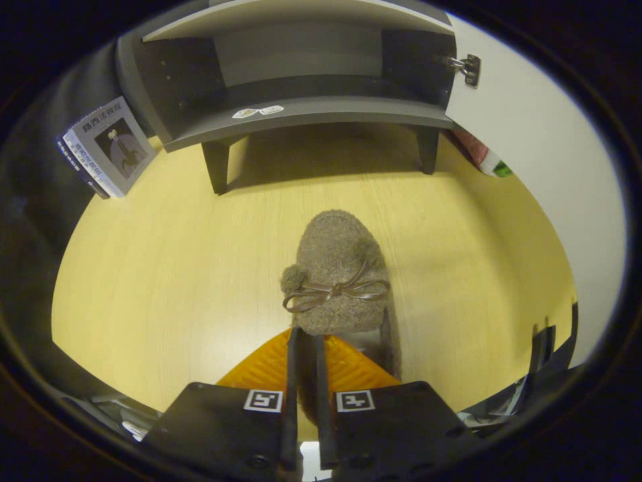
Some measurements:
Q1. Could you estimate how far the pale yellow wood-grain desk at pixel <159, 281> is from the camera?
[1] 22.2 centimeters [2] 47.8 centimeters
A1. [1]

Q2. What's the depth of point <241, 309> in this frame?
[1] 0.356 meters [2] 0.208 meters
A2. [2]

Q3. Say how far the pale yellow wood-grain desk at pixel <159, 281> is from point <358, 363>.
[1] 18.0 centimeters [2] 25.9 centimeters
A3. [2]

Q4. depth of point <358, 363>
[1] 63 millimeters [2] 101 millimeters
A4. [2]

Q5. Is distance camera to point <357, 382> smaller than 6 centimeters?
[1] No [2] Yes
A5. [1]

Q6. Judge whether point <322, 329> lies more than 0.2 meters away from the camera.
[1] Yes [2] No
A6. [2]

